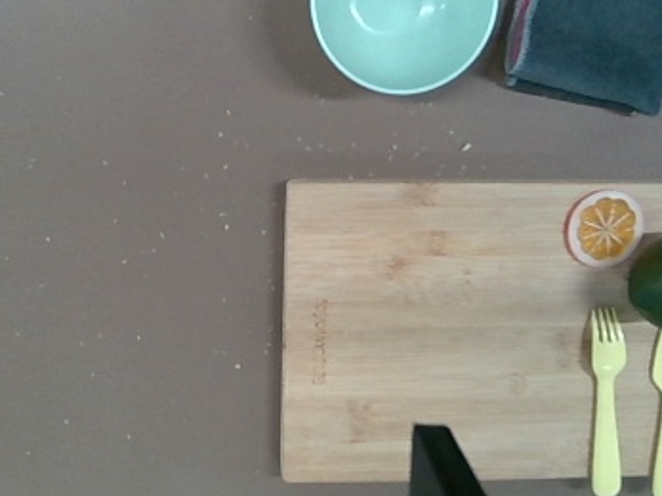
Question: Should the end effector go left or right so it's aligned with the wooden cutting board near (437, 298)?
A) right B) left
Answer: A)

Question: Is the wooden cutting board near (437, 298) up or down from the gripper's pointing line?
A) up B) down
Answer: B)

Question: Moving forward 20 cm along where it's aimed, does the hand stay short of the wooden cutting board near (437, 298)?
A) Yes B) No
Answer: A)

